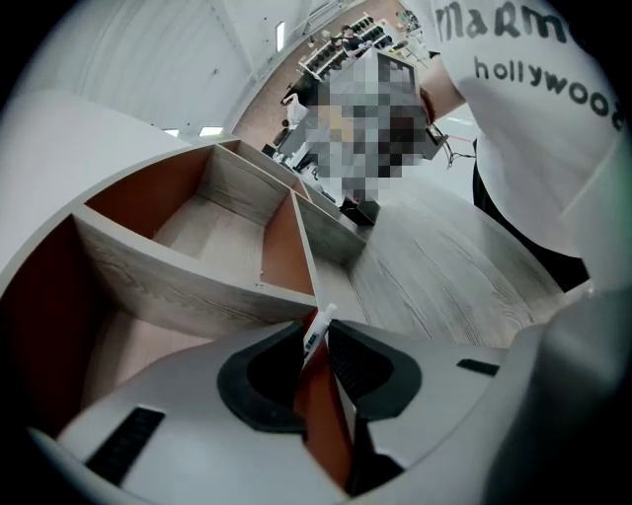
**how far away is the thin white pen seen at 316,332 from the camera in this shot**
10.9 cm, roughly.

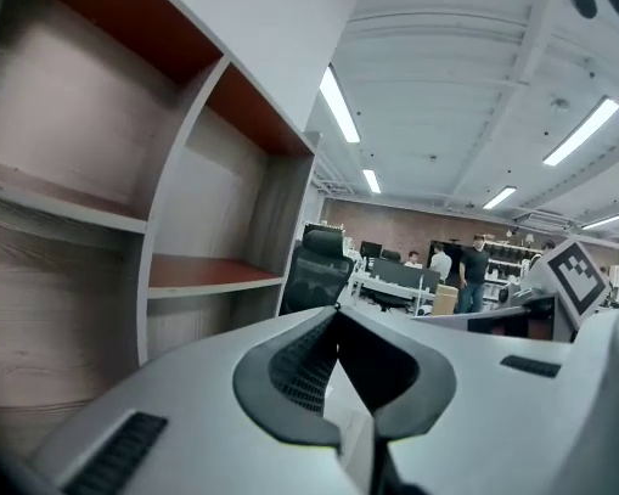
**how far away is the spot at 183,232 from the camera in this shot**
29.7 cm, roughly.

